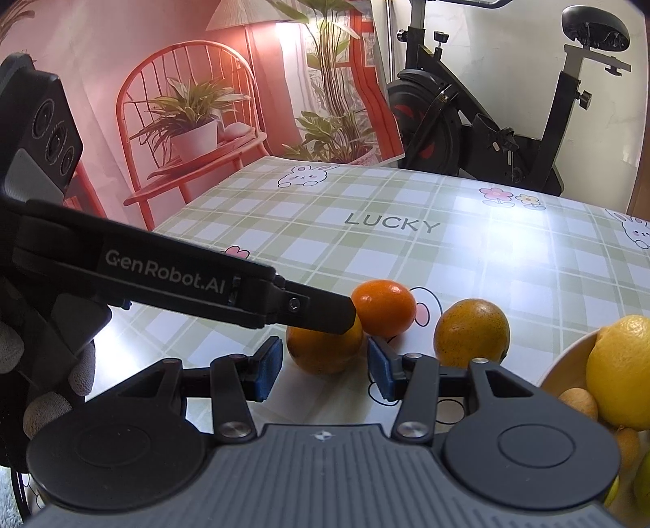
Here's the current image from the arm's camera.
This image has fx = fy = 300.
Query: How far away from the viewer does the duller orange at [471, 331] sit?
Options: 13 cm | 26 cm
Result: 13 cm
Query: Length of the straight line joining the duller orange at [471, 331] and the bowl at [565, 366]?
Options: 3 cm | 6 cm
Result: 6 cm
Query: If I'm looking through this camera, how far away is the bowl at [565, 366]?
Options: 11 cm | 25 cm | 5 cm
Result: 11 cm
Query: Pixel [319, 198] — depth?
Options: 35 cm | 21 cm | 13 cm
Result: 35 cm
